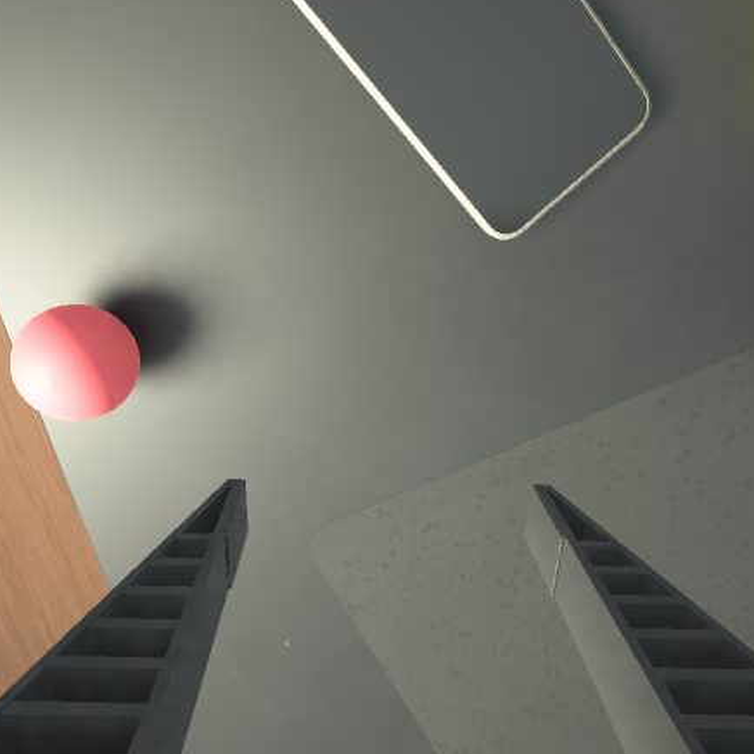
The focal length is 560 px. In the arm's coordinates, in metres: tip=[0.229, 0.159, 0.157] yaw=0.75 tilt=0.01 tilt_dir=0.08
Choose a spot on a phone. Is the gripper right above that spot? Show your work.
Phone: at (478, 68)
Going straight down, the gripper lands at: (372, 374)
Gap right in the picture ≈ 0.031 m
Gap up in the picture ≈ 0.111 m
Picture right, in the arm's axes = (cos(yaw), sin(yaw)) = (cos(0.75), sin(0.75)) = (0.732, 0.682)
Picture up, in the arm's axes = (-sin(yaw), cos(yaw)) = (-0.682, 0.732)
Move = gap right × picture right + gap up × picture up = 0.031 × (0.732, 0.682) + 0.111 × (-0.682, 0.732) = (-0.053, 0.102) m
Target = tip + move = (0.229, 0.159) + (-0.053, 0.102) = (0.176, 0.261) m
Length of the move = √((-0.053)² + 0.102²) = 0.115 m
Lined up (within 0.02 m)? 0.115 ≥ 0.02, so no
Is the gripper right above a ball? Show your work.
Ball: at (75, 362)
Going straight down, the gripper lands at: (372, 374)
Gap right in the picture ≈ -0.101 m
Gap up in the picture ≈ 0.019 m
Picture right, in the arm's axes = (cos(yaw), sin(yaw)) = (cos(0.75), sin(0.75)) = (0.732, 0.682)
Picture up, in the arm's axes = (-sin(yaw), cos(yaw)) = (-0.682, 0.732)
Move = gap right × picture right + gap up × picture up = -0.101 × (0.732, 0.682) + 0.019 × (-0.682, 0.732) = (-0.087, -0.055) m
Target = tip + move = (0.229, 0.159) + (-0.087, -0.055) = (0.142, 0.104) m
Length of the move = √((-0.087)² + (-0.055)²) = 0.103 m
Lined up (within 0.02 m)? 0.103 ≥ 0.02, so no
